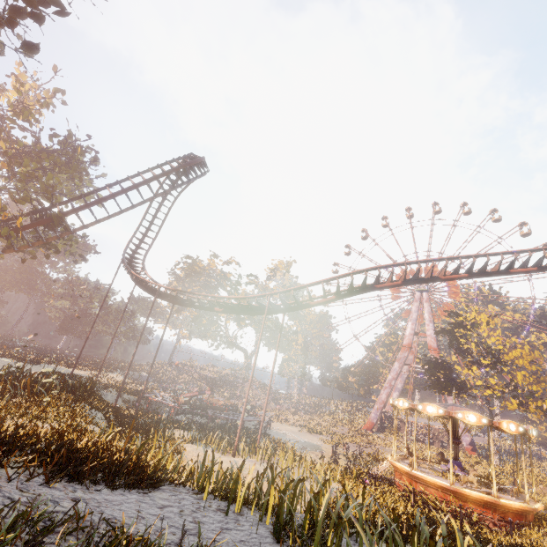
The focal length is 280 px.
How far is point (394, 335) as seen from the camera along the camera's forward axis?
66.7 m

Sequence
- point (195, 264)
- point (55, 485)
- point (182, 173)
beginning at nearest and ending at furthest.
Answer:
point (55, 485), point (182, 173), point (195, 264)

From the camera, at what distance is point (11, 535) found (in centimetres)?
282

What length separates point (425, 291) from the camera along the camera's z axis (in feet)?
181

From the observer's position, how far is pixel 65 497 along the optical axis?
4.52m

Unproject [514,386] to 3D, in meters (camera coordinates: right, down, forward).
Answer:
(26.58, 12.41, 31.19)

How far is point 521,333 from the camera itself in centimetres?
6156

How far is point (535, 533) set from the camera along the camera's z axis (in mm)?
13477

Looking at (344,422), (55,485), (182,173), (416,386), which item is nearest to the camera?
(55,485)

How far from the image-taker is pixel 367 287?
60.2ft

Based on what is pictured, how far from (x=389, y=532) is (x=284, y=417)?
138 feet

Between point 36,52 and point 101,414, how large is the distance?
16.5 meters

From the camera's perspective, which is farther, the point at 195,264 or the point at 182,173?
the point at 195,264

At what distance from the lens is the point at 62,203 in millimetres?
20296

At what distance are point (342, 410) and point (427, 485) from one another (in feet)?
203

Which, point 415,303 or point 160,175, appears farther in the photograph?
point 415,303

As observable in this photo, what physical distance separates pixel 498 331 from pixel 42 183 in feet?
162

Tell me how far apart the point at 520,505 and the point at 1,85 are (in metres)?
45.2

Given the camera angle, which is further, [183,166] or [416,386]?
[416,386]

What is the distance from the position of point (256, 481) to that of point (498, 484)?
20.8 metres

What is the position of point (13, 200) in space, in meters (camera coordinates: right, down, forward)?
(-16.75, -4.72, 18.11)

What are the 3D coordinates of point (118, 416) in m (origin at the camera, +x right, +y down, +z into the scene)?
(-9.53, 8.77, 17.38)

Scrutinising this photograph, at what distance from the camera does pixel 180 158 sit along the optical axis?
2470 centimetres
